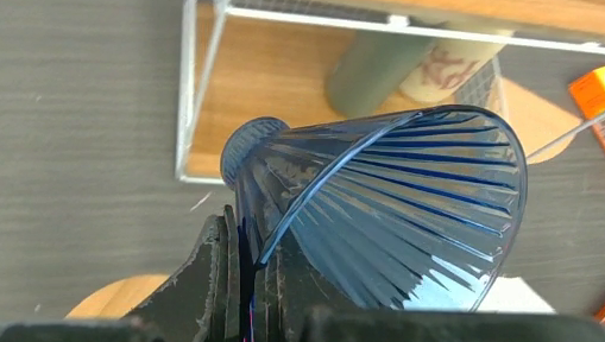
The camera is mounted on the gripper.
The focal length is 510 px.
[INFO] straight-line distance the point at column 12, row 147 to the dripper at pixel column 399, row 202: 38.9 centimetres
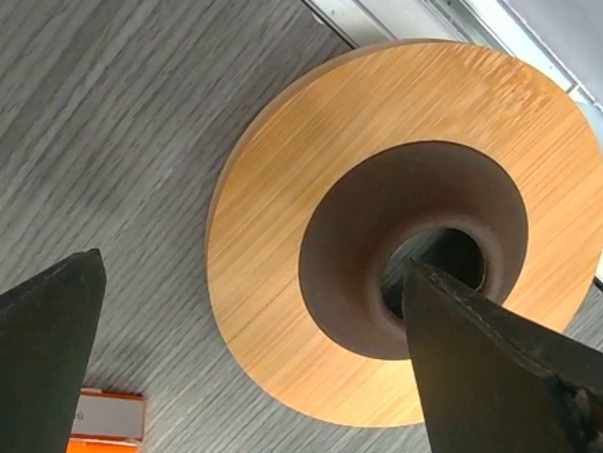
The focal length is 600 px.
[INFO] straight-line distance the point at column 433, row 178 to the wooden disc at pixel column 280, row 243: 4.5 centimetres
